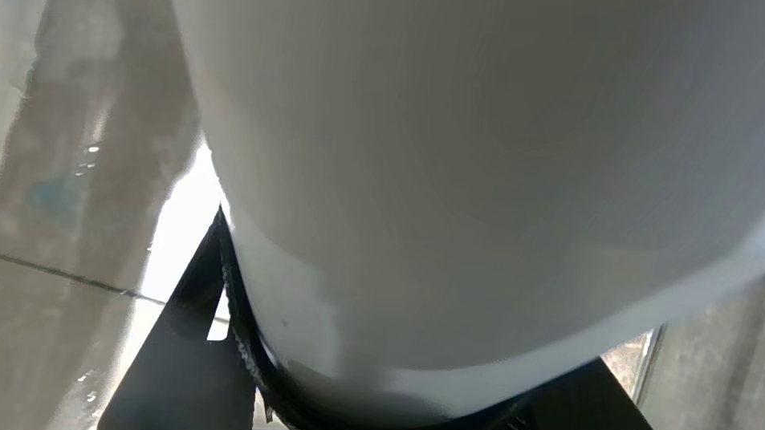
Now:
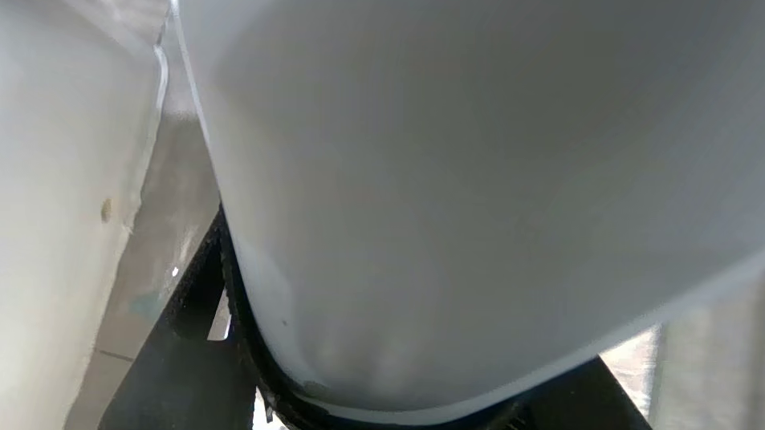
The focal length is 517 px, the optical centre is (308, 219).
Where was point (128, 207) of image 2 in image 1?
[16, 60]
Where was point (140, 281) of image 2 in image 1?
[39, 164]
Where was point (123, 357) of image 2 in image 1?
[21, 263]
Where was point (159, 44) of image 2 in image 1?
out of view
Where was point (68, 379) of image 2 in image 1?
out of view
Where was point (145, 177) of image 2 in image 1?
[43, 21]
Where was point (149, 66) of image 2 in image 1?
out of view
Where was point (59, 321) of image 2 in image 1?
out of view
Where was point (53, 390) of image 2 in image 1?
out of view
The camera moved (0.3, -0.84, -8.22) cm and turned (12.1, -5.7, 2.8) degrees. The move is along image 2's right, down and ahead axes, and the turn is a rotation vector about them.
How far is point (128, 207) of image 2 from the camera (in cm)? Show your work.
Same point in image 1: (16, 60)
Lens distortion: small
Corrected for the turn = (16, 60) rotated by (-12.1, 5.7, -2.8) degrees = (86, 190)
Disparity in x = 86 - 128 = -42 px
Pixels from centre = 86 - 308 = -222 px
Depth = (focal length * move right - pixels from centre * move ahead) / disparity = (517 * 0.3 - (-222) * (-8.22)) / (-42) = (155.1 - 1824.84) / (-42) = -1669.74 / (-42) = 39.8 cm
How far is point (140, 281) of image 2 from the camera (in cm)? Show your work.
Same point in image 1: (39, 164)
Lens distortion: small
Corrected for the turn = (39, 164) rotated by (-12.1, 5.7, -2.8) degrees = (101, 285)
Disparity in x = 101 - 140 = -39 px
Pixels from centre = 101 - 308 = -207 px
Depth = (focal length * move right - pixels from centre * move ahead) / disparity = (517 * 0.3 - (-207) * (-8.22)) / (-39) = (155.1 - 1701.54) / (-39) = -1546.44 / (-39) = 39.7 cm
